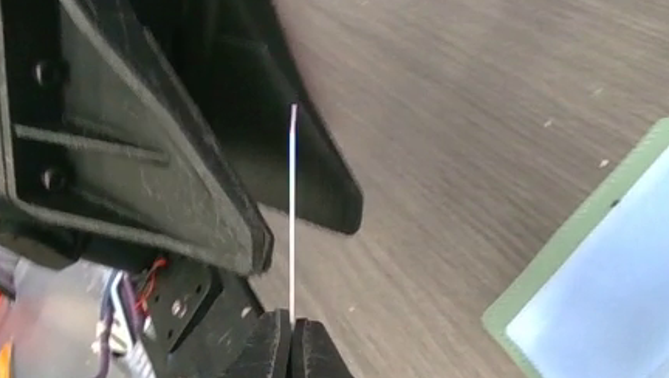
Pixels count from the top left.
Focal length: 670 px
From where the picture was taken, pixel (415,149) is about 35 cm away.
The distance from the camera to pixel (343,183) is 19 cm.
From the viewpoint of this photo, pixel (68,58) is 18 cm away.
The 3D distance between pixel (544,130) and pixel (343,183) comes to 14 cm.
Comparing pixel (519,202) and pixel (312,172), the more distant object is pixel (519,202).
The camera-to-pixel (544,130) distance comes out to 29 cm.
